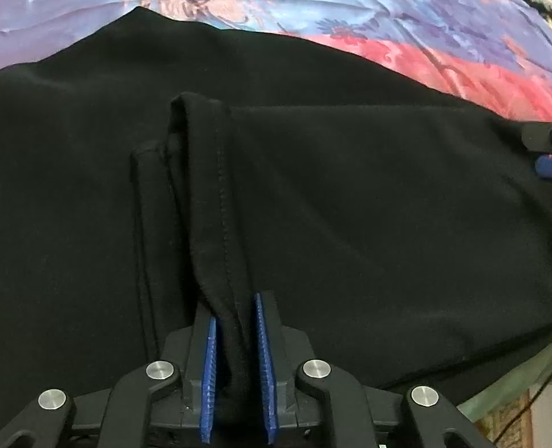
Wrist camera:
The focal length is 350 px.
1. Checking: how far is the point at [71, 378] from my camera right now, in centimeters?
8.7 centimeters.
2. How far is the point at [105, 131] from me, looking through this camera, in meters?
0.135 meters.
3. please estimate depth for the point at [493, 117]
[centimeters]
19.7 centimeters.
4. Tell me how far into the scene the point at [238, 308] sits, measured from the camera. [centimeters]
10.2 centimeters.
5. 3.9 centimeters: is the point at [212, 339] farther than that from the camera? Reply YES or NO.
YES.
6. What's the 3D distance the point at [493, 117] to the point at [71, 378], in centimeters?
26.5 centimeters.
